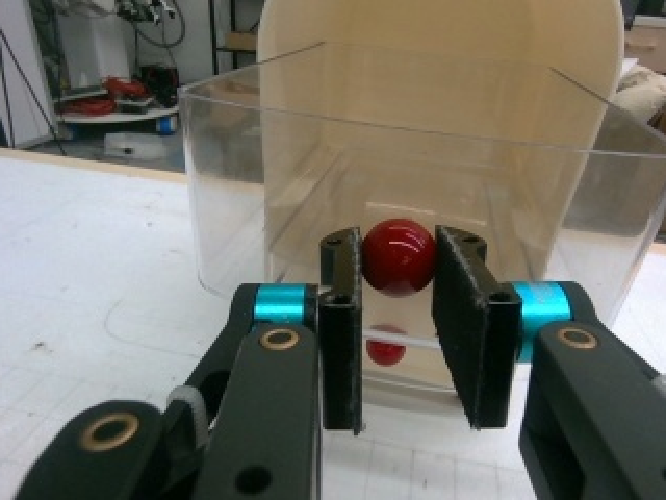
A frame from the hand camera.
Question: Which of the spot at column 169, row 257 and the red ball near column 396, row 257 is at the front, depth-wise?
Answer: the red ball near column 396, row 257

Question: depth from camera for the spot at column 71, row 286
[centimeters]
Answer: approx. 31.0 centimeters

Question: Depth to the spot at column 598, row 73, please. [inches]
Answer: approx. 6.3 inches

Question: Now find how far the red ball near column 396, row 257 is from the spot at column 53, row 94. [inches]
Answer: approx. 107.7 inches

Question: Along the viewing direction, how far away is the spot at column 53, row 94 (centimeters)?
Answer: approx. 231.4 centimeters

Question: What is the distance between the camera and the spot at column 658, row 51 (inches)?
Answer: approx. 79.2 inches

